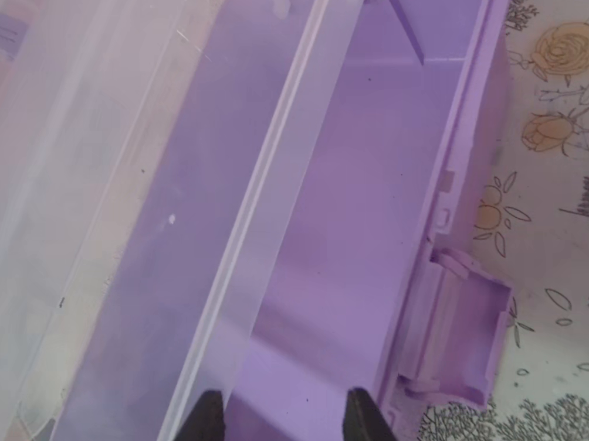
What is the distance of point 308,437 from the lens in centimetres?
19.7

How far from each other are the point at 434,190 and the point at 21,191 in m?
0.112

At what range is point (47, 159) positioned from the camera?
11.0cm

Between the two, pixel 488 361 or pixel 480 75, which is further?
pixel 488 361

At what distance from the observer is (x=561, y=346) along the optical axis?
16.0 centimetres

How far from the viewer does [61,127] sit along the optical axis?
0.111 metres

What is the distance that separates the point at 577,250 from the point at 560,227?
1.0 cm

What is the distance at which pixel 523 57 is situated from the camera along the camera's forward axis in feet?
0.632

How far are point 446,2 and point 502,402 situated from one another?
152 millimetres

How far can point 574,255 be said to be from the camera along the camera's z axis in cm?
16.4

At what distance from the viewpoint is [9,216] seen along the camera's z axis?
0.344 ft

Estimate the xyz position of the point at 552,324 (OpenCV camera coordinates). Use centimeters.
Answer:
(10.2, 3.8, 16.3)

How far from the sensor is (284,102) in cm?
10.8

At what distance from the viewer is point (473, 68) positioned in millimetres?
117

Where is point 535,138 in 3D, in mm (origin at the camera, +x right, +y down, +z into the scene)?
(110, -36, 181)

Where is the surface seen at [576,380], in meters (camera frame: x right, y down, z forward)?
(0.105, 0.055, 0.155)

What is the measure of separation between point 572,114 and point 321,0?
133 millimetres

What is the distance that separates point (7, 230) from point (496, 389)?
18.2cm

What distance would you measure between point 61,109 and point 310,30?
76 millimetres
